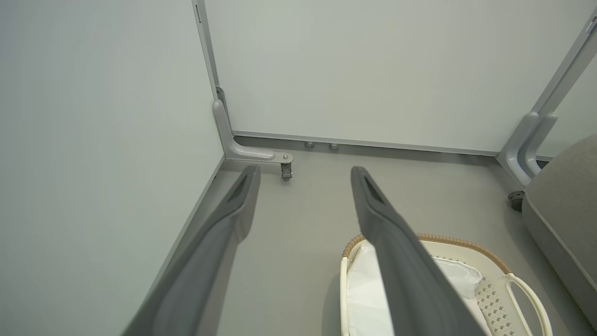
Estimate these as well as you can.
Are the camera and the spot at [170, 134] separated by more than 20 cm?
yes

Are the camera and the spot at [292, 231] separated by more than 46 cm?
yes

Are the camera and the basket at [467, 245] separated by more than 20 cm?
yes

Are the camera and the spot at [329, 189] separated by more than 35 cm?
yes

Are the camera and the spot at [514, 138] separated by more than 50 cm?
yes

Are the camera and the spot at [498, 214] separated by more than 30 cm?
yes

